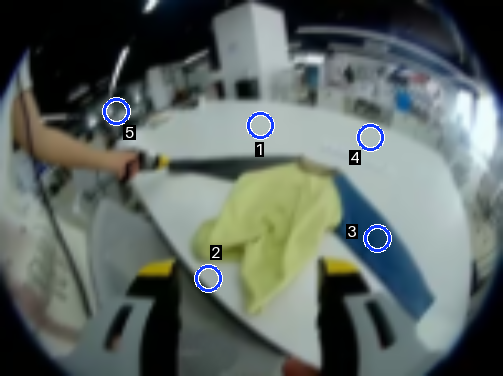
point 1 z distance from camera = 0.79 metres
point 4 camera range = 0.61 metres
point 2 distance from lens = 0.26 metres
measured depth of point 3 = 0.26 metres
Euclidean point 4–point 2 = 0.84 metres
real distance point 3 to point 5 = 6.68 metres
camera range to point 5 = 3.93 metres
